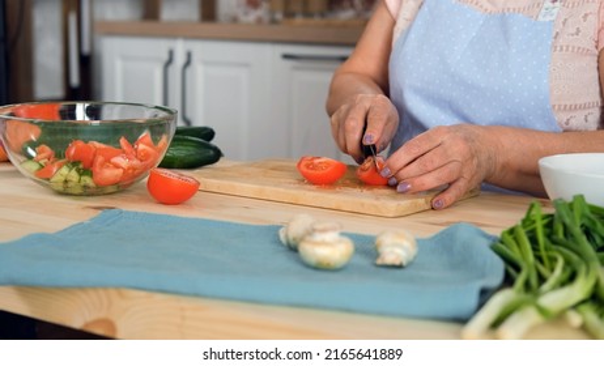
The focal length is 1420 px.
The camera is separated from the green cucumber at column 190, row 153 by 6.7ft.
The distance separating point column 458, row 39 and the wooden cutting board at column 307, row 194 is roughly 1.5ft.
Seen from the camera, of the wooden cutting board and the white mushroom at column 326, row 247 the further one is the wooden cutting board.
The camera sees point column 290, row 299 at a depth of 4.5ft.
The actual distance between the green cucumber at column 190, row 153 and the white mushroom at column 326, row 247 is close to 2.2ft.
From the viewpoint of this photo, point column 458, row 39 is 7.0ft away.
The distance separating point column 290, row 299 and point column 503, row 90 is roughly 2.6ft.
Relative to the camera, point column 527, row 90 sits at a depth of 6.7ft.
